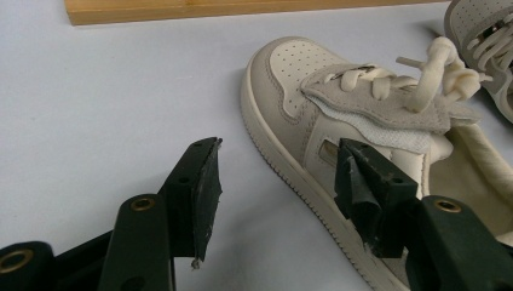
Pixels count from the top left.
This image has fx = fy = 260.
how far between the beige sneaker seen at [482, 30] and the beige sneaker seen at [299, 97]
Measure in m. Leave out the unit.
0.209

